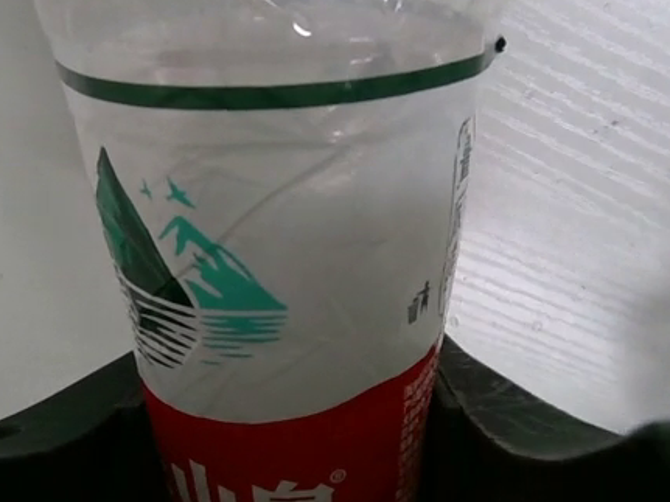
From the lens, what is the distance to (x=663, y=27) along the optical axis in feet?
0.460

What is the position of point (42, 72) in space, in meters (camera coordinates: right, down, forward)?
(-0.076, -0.047, 0.157)

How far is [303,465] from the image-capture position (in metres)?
0.081

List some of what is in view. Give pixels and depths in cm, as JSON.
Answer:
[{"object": "red-label bottle", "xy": [282, 336], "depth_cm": 7.2}]

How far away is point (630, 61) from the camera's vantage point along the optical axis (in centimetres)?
14.4

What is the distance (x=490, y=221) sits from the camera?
6.55 inches

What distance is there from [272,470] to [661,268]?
13.4 cm

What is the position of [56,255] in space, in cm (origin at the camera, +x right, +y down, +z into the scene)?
(-8.5, 0.1, 18.4)

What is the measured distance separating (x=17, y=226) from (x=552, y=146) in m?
0.154

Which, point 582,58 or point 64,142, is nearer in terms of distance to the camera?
point 582,58

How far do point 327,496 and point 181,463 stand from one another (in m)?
0.021

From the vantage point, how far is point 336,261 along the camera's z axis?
7.0 cm

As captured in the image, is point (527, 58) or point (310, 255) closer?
point (310, 255)

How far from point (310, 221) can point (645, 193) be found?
125mm

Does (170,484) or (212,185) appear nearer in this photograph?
(212,185)

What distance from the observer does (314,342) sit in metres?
0.073

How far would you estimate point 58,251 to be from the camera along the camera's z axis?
0.183m

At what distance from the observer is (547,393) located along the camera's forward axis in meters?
0.191
